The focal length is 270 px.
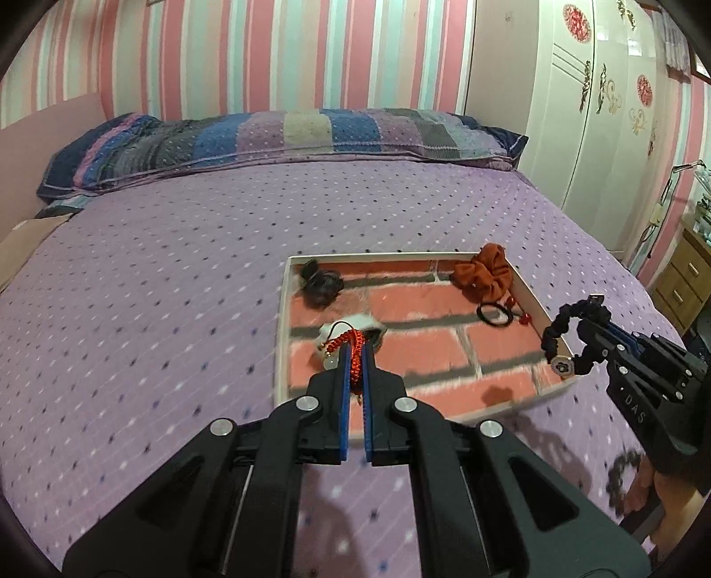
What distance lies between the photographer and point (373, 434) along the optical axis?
6.3 cm

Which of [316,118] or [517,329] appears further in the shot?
[316,118]

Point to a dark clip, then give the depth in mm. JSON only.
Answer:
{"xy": [320, 282], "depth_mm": 324}

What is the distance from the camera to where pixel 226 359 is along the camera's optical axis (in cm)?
26.6

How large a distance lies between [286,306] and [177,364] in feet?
0.482

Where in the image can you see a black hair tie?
[493, 314]

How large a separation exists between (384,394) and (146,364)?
0.997ft

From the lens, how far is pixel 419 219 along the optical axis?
20.95 inches

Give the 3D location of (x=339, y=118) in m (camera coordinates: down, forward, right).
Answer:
(-0.588, 0.851, -0.056)

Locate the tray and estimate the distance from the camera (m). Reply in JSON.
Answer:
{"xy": [281, 320], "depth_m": 0.278}

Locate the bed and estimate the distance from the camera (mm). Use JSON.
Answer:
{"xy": [155, 289], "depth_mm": 335}

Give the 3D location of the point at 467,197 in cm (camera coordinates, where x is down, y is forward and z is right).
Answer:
(-22.9, 66.6, 30.0)

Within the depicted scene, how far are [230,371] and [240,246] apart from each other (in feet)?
0.786

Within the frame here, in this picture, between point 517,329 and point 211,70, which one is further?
point 211,70

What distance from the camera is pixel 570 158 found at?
36.66 inches

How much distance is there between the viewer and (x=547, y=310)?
0.350m

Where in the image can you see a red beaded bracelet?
[351,347]

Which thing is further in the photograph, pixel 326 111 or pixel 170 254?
pixel 326 111

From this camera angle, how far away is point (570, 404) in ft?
0.749

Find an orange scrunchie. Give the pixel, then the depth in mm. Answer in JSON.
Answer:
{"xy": [482, 271], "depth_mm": 338}

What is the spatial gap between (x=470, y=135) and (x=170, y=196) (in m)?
1.146

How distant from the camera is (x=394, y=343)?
0.986ft

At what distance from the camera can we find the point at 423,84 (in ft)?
3.985
